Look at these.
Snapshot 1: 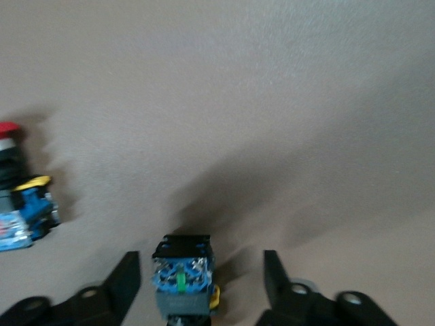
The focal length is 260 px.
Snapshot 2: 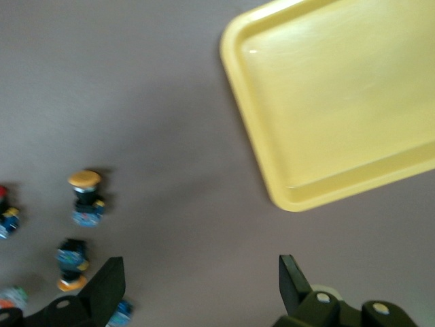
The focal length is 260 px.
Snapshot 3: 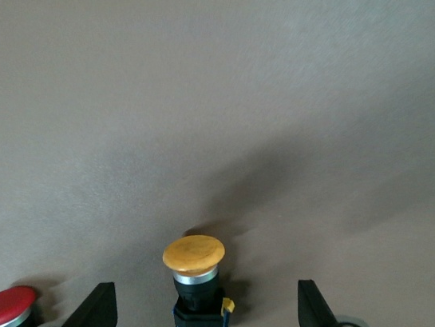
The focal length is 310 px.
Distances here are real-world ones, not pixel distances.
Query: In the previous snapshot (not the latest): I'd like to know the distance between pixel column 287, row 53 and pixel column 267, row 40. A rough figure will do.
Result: About 1 inch
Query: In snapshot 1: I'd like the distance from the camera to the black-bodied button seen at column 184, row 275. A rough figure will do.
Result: About 6 inches
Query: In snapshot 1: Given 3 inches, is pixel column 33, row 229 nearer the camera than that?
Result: No
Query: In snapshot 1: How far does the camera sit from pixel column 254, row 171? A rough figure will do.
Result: About 7 inches
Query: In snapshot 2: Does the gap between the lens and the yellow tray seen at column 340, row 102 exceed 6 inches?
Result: Yes
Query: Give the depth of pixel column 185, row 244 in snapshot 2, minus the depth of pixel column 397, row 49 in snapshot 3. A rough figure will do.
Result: 10 inches
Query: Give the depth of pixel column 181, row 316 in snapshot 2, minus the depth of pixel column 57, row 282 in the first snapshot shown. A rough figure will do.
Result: 12 inches
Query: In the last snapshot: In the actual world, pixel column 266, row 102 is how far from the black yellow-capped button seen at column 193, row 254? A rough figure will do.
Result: About 4 inches
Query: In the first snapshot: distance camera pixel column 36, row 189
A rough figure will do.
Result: About 6 inches
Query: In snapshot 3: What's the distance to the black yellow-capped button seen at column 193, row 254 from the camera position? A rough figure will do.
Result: About 8 inches
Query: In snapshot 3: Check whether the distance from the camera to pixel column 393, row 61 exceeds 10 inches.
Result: No
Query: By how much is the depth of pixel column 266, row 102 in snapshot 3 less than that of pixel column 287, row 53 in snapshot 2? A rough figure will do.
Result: 5 inches
